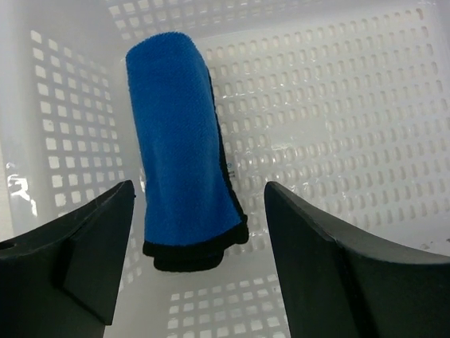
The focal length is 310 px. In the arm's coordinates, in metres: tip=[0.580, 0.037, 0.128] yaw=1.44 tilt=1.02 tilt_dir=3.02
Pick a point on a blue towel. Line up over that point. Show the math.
Blue towel: pixel (196, 218)
Where the gripper would land: (201, 191)
Error right in the picture ≈ -0.003 m
Error up in the picture ≈ -0.017 m
Picture right, in the arm's axes = (cos(yaw), sin(yaw)) = (cos(1.44), sin(1.44)) = (0.130, 0.991)
Picture up, in the arm's axes = (-sin(yaw), cos(yaw)) = (-0.991, 0.130)
Move = error right * picture right + error up * picture up = -0.003 * (0.130, 0.991) + (-0.017) * (-0.991, 0.130) = (0.016, -0.005) m
New position = tip + move = (0.580, 0.037) + (0.016, -0.005) = (0.596, 0.032) m
Length of the move = sqrt(0.016^2 + (-0.005)^2) = 0.017 m
Lined up before moving (within 0.02 m)? 0.017 < 0.02, so yes
